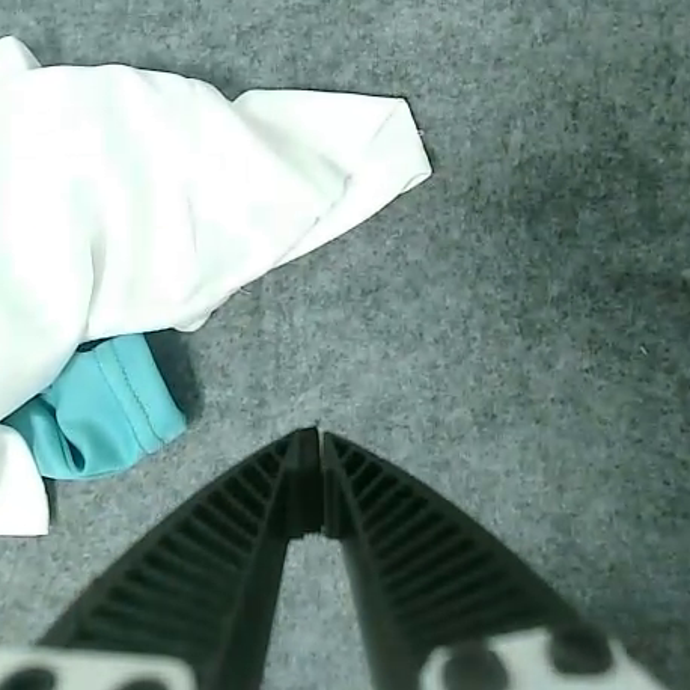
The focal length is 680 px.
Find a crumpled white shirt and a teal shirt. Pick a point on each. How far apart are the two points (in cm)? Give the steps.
Crumpled white shirt: pixel (92, 226), depth ≈ 22.6 cm
Teal shirt: pixel (98, 427), depth ≈ 24.5 cm
Offset in the image plane ≈ 6.9 cm
Depth offset = 24.5 − 22.6 = 1.9 cm
Straight-line distance = √(offset in the image plane² + depth offset²) = √(6.9² + 1.9²) = 7.2 cm
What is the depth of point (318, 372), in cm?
25.4
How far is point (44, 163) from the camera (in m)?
0.224
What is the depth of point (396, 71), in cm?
24.8
